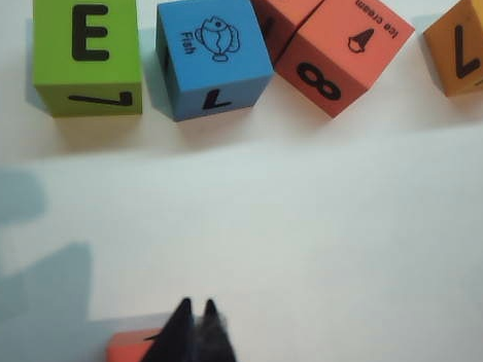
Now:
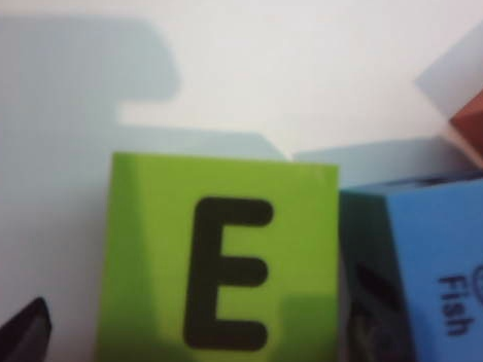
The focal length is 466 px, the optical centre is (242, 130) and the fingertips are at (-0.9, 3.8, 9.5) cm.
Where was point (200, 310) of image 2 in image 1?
[78, 46]
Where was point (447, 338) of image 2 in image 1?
[185, 55]
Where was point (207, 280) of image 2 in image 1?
[80, 35]
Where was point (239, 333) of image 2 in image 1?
[96, 54]
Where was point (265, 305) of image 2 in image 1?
[107, 44]
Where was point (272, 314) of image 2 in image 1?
[110, 47]
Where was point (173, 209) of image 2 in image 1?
[62, 9]
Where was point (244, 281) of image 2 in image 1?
[97, 35]
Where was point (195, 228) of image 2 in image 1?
[73, 16]
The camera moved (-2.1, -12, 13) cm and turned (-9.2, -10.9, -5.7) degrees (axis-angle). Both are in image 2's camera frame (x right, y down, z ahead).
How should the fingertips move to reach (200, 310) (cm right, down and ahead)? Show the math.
In image 1: (78, 46)
Lens distortion: small
Without the rotation = (78, 46) rotated by (9.2, 10.9, 5.7) degrees = (180, -40)
Disparity in y = -40 - 310 = -350 px
Pixels from centre = -40 - 130 = -170 px
Depth = (focal length · move down - pixels from centre · move ahead) / disparity = (466 · (-12) - (-170) · 13) / (-350) = (-5592 - (-2210)) / (-350) = -3382 / (-350) = 9.7 cm
Right of the camera = (x - centre x) · depth / focal length = (200 - 242) · 9.7 / 466 = -0.9 cm
Down from the camera = (y - centre y) · depth / focal length = (310 - 130) · 9.7 / 466 = 3.7 cm
From the fingertips = (right, down, depth) - fingertips = (-0.9, 3.7, 9.7) - (-0.9, 3.8, 9.5) = (0.0, -0.1, 0.2) cm
Between the fingers? yes
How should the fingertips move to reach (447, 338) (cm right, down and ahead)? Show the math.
In image 1: (185, 55)
Lens distortion: small
Without the rotation = (185, 55) rotated by (9.2, 10.9, 5.7) degrees = (285, -25)
Disparity in y = -25 - 338 = -363 px
Pixels from centre = -25 - 130 = -155 px
Depth = (focal length · move down - pixels from centre · move ahead) / disparity = (466 · (-12) - (-155) · 13) / (-363) = (-5592 - (-2015)) / (-363) = -3577 / (-363) = 9.9 cm
Right of the camera = (x - centre x) · depth / focal length = (447 - 242) · 9.9 / 466 = 4.4 cm
Down from the camera = (y - centre y) · depth / focal length = (338 - 130) · 9.9 / 466 = 4.4 cm
From the fingertips = (right, down, depth) - fingertips = (4.4, 4.4, 9.9) - (-0.9, 3.8, 9.5) = (5.3, 0.6, 0.4) cm
Between the fingers? no
